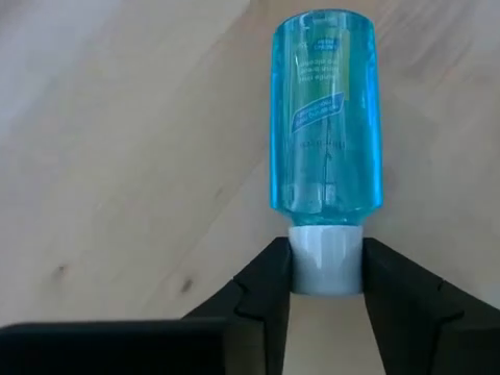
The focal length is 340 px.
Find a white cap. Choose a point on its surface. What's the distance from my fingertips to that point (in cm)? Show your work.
Where the fingertips would meet: at (325, 250), depth: about 11.0 cm
White cap: at (327, 245), depth: about 9.5 cm
Forward = object depth - fingertip depth = 9.5 - 11.0 = -1.5 cm
Right of the fingertips: about -0.1 cm
Down from the fingertips: about -0.4 cm
Straight-line distance = sqrt(forward^2 + right^2 + down^2) = sqrt((-1.5)^2 + (-0.1)^2 + (-0.4)^2) = 1.6 cm
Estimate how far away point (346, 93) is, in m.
0.10
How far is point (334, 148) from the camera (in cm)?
9.7
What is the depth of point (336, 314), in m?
0.12
